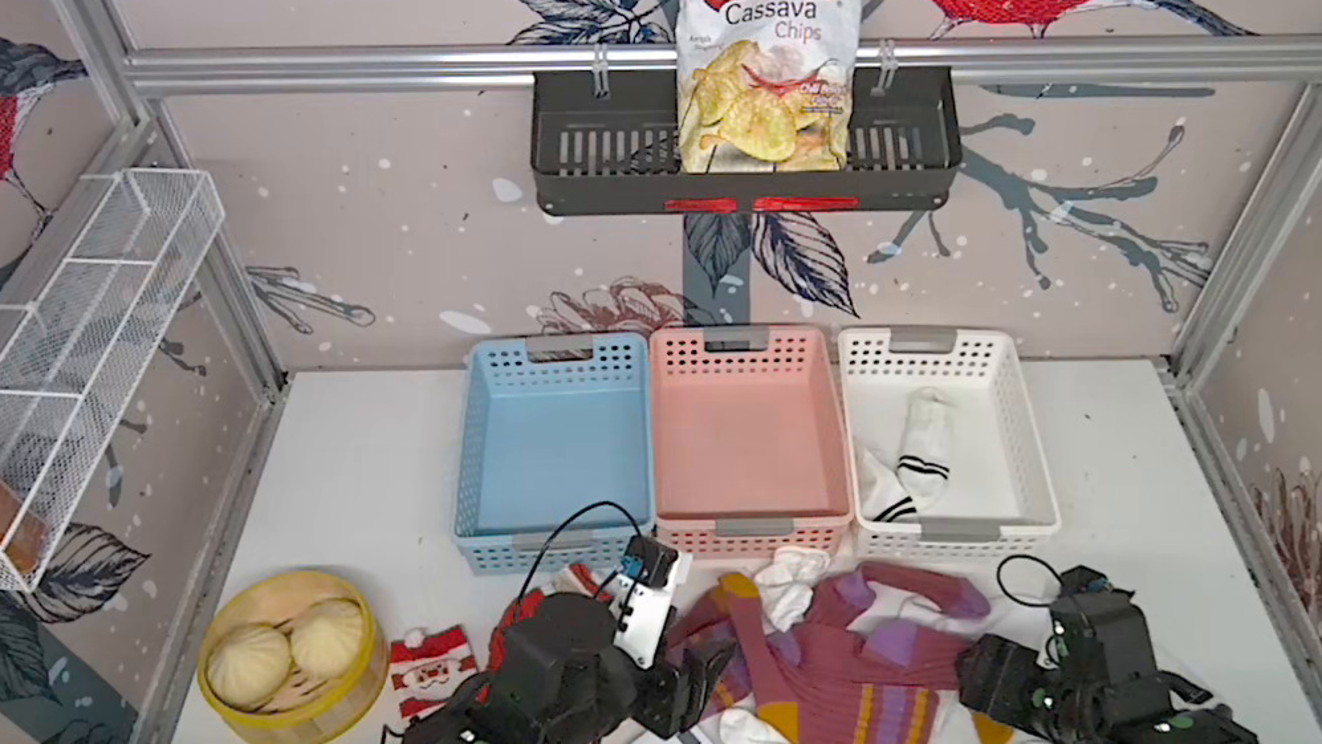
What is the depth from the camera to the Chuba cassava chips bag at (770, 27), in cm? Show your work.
Edge pixels: (678, 27), (862, 27)
True size ~ 16.7 cm
Apparent size = 862 - 678 = 184 px
Focal length ~ 960 px
Distance = focal length * true size / apparent size = 960 * 16.7 / 184 = 87.1 cm
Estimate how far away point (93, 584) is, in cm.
92.9
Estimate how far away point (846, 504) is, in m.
0.996
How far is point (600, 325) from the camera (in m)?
1.232
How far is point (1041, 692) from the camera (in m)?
0.774
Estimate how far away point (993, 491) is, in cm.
110.2
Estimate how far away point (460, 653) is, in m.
0.968
